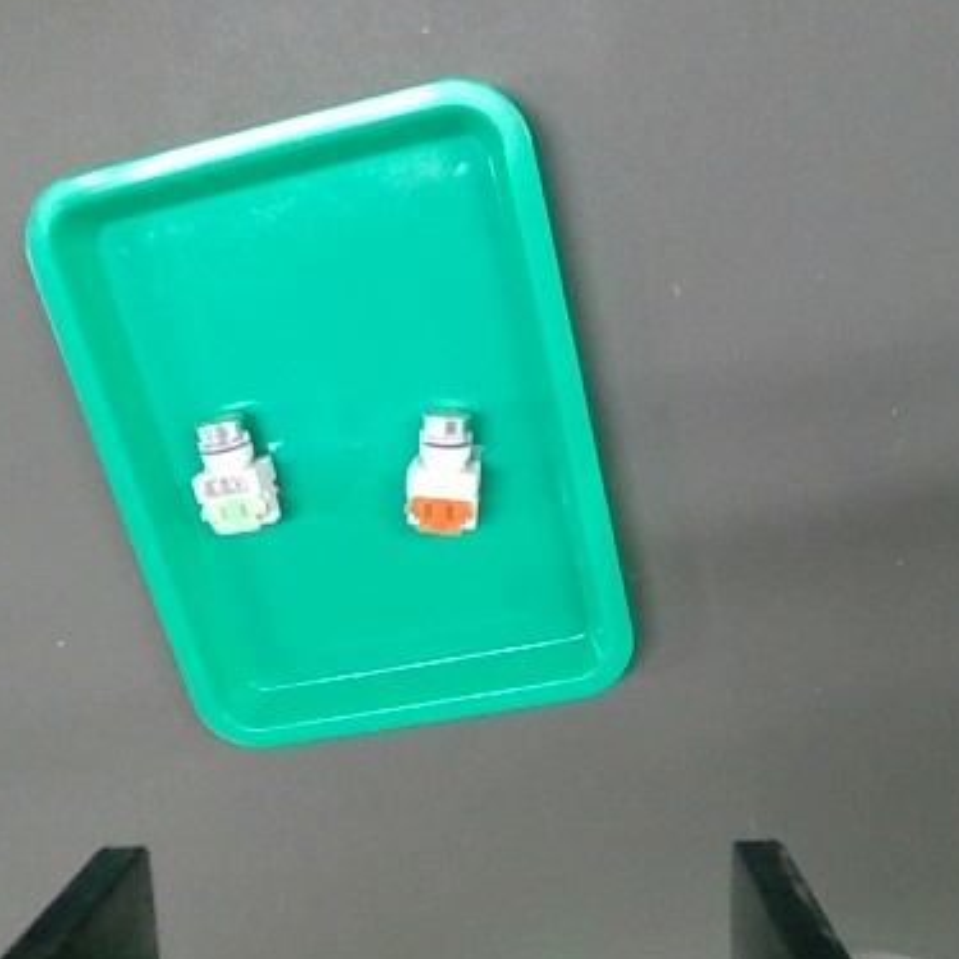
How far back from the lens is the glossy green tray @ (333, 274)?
Roughly 52 cm.

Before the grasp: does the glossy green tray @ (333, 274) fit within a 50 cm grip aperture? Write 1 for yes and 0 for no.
1

